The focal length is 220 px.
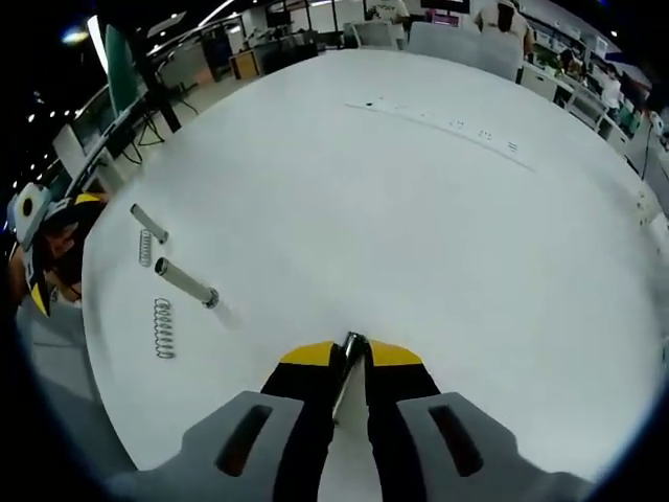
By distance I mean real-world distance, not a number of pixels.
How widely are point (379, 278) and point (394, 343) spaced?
1.73 inches

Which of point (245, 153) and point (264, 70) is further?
point (264, 70)

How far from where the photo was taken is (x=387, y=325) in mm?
127

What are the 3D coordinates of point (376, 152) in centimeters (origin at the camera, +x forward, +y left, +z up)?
(21.7, -3.5, 9.9)

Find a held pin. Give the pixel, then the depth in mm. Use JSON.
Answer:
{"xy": [353, 340], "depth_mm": 119}

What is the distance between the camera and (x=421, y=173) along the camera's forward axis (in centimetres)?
19.3

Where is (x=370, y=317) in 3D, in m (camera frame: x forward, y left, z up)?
(0.132, -0.017, -0.044)

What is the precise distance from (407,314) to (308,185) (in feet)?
0.46

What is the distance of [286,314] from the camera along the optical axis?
139mm

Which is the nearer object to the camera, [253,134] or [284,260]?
[284,260]

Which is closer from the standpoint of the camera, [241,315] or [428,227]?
[241,315]

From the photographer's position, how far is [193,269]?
0.548 feet

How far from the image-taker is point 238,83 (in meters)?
3.39

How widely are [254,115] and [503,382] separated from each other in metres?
0.48

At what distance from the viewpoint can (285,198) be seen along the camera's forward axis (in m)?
0.20

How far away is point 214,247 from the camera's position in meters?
0.18

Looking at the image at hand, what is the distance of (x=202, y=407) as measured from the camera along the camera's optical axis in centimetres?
10.3

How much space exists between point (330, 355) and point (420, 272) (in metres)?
0.08

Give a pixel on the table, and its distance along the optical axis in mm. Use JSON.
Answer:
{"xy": [470, 231], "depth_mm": 154}
